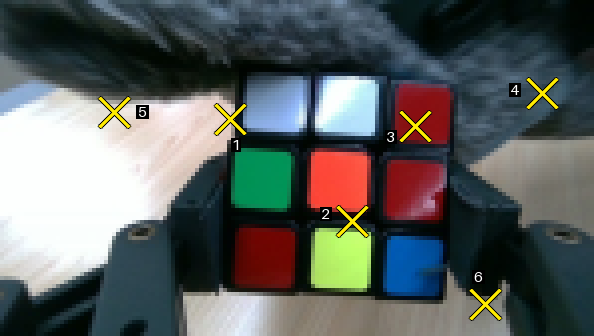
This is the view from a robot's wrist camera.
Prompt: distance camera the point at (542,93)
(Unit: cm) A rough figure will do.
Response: 10

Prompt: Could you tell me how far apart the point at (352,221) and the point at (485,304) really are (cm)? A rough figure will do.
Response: 13

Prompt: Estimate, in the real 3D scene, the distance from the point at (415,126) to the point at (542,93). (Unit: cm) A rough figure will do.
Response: 6

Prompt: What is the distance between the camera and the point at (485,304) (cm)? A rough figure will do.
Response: 16

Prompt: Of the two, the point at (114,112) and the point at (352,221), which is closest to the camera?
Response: point at (352,221)

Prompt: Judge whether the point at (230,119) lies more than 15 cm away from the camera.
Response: Yep

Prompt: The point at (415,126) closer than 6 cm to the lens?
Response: Nope

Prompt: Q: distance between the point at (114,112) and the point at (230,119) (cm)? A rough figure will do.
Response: 15

